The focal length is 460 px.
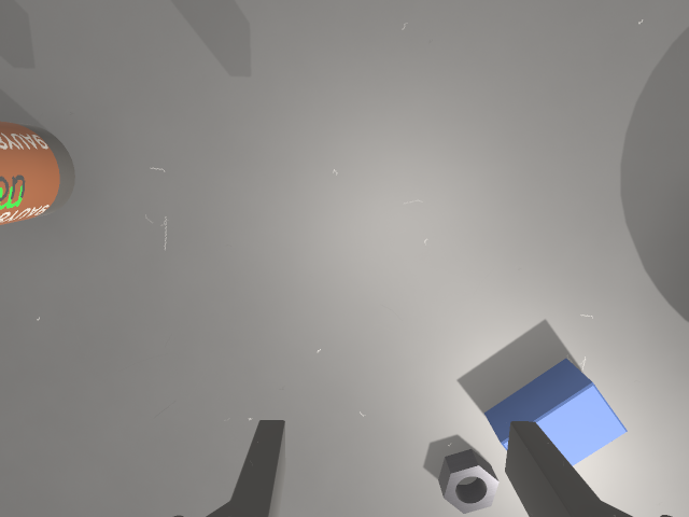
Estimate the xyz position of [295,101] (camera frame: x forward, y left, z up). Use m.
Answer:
(0.255, 0.027, 0.087)

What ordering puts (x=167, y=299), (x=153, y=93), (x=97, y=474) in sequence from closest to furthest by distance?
1. (x=153, y=93)
2. (x=167, y=299)
3. (x=97, y=474)

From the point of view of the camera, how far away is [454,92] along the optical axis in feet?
0.836

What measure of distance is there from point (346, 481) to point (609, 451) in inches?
7.05

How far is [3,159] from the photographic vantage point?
8.18 inches

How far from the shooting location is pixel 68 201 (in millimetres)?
266

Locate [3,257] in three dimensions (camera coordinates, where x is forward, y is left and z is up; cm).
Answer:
(27.3, 20.4, 0.0)

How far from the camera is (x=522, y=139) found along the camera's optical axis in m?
0.261

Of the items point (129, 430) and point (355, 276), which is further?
point (129, 430)

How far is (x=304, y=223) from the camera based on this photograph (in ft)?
0.888

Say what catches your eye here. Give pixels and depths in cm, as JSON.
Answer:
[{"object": "nut", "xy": [472, 491], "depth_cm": 30.5}, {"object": "block", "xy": [561, 411], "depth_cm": 26.3}]

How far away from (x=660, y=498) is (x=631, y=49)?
0.295m

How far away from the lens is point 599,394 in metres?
0.261

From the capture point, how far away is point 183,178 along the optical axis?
10.38 inches

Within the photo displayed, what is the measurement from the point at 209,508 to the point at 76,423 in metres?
0.105

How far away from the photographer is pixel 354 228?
272 mm

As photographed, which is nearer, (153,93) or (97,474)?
(153,93)

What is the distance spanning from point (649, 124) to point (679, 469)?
0.233 metres
